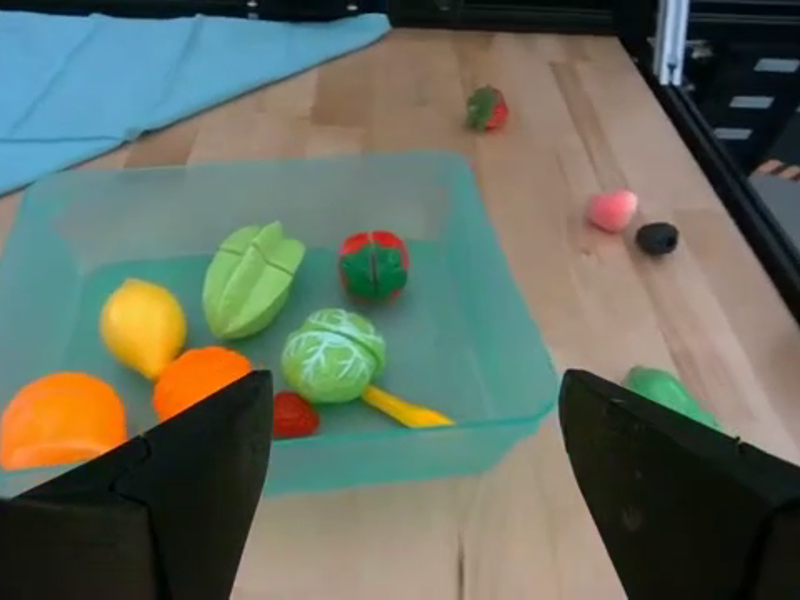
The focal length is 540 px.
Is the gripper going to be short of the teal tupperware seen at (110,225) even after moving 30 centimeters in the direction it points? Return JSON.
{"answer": false}
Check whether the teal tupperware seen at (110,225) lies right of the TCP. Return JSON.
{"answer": false}
